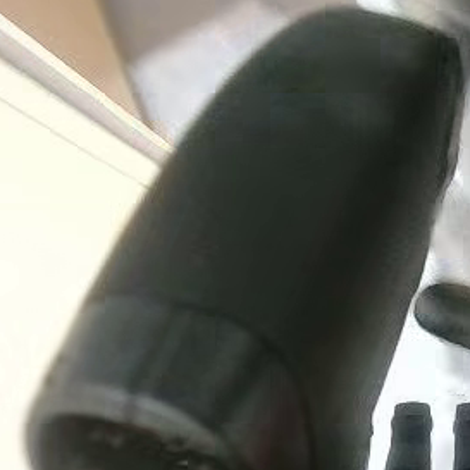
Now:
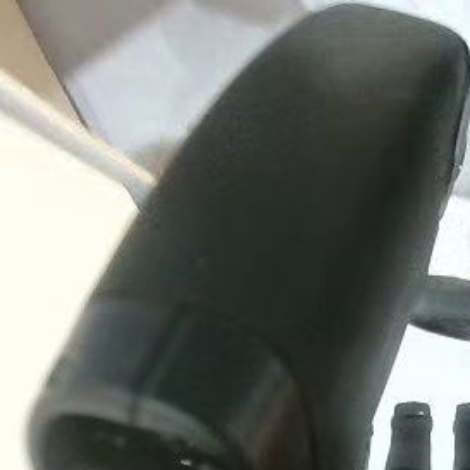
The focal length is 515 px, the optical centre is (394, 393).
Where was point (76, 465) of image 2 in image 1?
on the gripper
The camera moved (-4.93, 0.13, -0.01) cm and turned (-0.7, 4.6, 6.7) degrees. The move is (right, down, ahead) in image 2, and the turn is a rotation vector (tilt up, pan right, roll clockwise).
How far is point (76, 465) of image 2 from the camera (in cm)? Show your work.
Same point in image 1: it moves with the camera, so can't triangulate
Depth by eye ≈ 5.6 cm
